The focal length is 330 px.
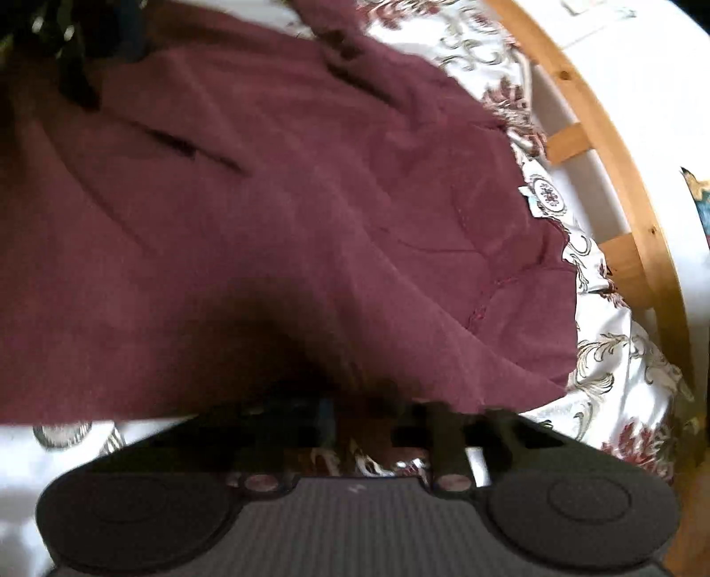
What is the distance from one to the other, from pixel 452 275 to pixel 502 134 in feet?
0.804

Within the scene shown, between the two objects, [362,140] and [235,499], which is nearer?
[235,499]

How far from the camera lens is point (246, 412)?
8.5cm

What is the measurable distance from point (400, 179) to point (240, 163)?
0.454 ft

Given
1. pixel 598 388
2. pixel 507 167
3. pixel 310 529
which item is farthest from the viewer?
pixel 507 167

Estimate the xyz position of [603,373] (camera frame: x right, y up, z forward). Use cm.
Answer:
(23.7, -6.1, 25.2)

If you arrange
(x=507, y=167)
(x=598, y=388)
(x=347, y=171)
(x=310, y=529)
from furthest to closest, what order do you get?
1. (x=507, y=167)
2. (x=598, y=388)
3. (x=347, y=171)
4. (x=310, y=529)

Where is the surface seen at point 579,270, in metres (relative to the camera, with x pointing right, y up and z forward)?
(0.252, 0.046, 0.316)

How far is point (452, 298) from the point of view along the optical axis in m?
0.217

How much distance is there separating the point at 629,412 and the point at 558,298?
5.83 inches

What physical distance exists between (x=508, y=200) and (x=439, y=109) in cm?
11.7

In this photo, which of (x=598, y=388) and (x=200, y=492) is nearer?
(x=200, y=492)

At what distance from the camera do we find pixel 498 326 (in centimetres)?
22.3

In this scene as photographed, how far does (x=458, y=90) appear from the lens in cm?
32.3

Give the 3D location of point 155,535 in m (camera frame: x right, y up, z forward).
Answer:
(-0.032, -0.035, 0.035)

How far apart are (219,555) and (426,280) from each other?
0.198m

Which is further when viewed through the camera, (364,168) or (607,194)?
(607,194)

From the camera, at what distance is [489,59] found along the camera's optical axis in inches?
15.33

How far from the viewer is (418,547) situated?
39 mm

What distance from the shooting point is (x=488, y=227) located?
255 mm

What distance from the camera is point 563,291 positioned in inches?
10.28

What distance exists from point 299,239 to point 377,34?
1.205 ft

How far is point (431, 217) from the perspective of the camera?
24.1cm
